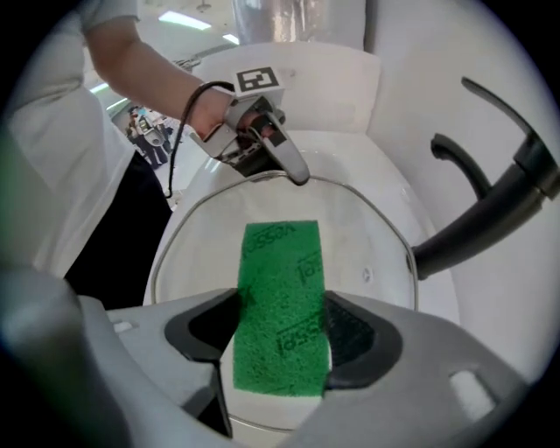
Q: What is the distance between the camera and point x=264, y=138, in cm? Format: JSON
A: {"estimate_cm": 14.4}
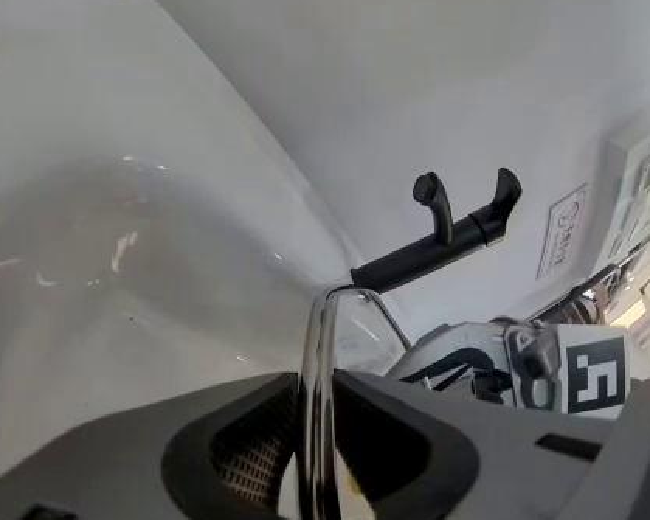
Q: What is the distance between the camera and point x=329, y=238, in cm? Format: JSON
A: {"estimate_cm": 26.9}
